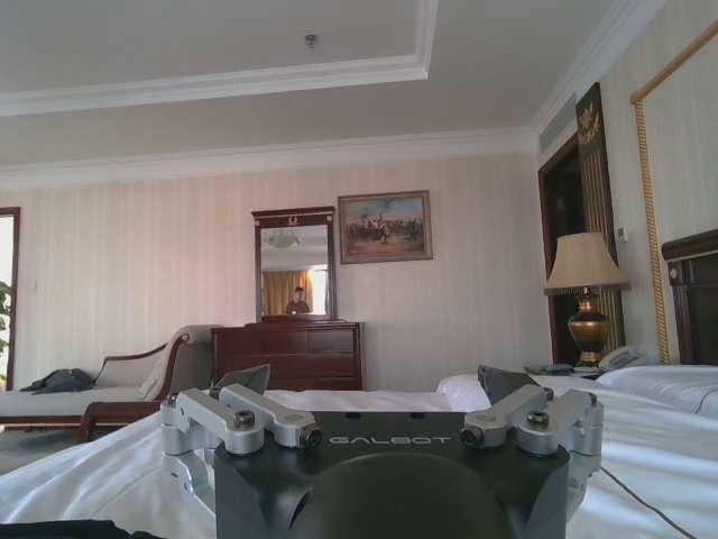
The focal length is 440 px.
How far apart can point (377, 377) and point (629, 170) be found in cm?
232.2

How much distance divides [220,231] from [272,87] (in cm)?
143.7

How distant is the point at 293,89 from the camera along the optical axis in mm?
2958

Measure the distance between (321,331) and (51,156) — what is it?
2.928 meters

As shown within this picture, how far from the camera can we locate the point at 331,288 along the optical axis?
372.7 centimetres

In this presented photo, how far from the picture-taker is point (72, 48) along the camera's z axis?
8.517 ft

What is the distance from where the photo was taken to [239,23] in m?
2.447

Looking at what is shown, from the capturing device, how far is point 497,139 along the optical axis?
12.383 feet

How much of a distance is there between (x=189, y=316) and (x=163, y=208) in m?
1.010

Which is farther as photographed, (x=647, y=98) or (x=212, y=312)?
(x=212, y=312)

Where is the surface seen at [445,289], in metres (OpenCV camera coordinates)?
(0.759, 0.136, 3.677)

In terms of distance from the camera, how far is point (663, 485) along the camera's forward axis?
1.880ft

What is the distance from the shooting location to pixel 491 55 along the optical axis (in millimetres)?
2692

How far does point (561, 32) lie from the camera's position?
2.499 meters

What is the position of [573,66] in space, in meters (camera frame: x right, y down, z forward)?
(1.404, -1.323, 2.798)

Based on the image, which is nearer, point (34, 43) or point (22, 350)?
point (34, 43)

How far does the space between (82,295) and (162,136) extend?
1621mm

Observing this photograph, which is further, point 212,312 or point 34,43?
point 212,312

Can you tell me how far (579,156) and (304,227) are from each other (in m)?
2.169

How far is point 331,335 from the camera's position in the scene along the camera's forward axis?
3278 millimetres

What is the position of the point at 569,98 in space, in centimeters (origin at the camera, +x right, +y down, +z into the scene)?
(146.7, -119.6, 298.8)
